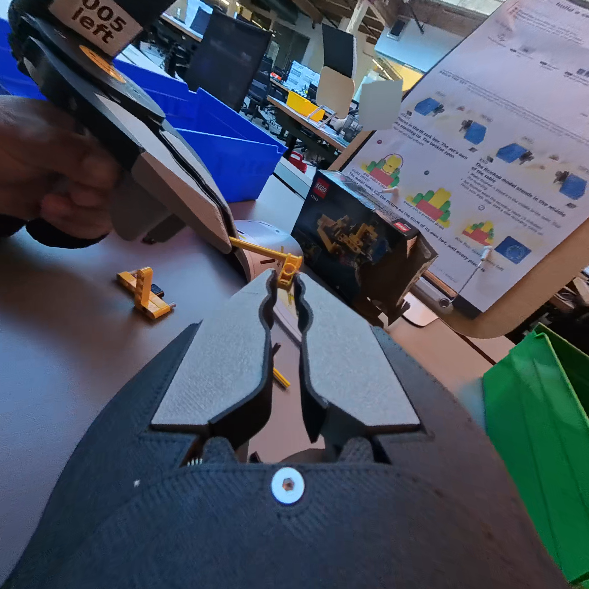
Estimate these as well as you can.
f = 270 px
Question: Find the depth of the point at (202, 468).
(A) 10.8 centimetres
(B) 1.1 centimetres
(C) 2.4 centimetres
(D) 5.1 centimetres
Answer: (D) 5.1 centimetres

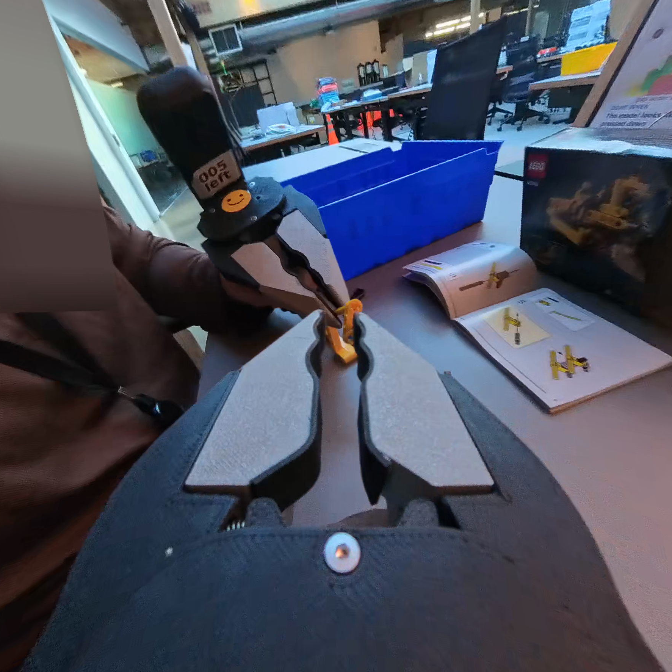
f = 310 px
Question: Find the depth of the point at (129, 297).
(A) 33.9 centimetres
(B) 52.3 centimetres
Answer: (A) 33.9 centimetres

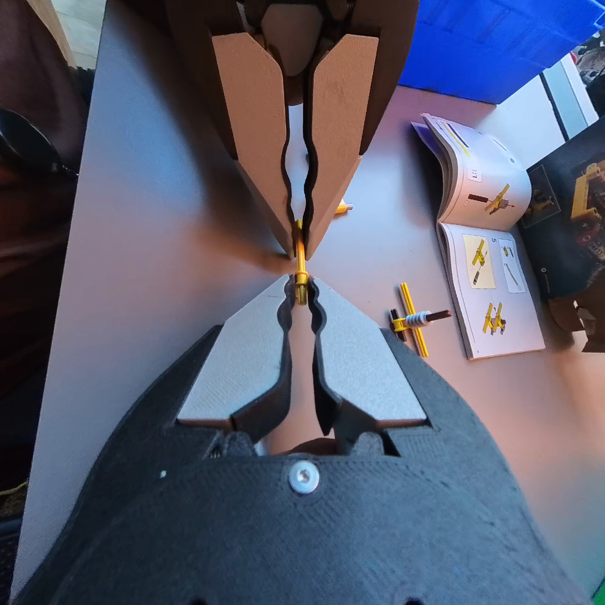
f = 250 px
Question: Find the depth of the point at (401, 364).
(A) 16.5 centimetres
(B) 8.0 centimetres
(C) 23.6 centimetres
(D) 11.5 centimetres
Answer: (B) 8.0 centimetres

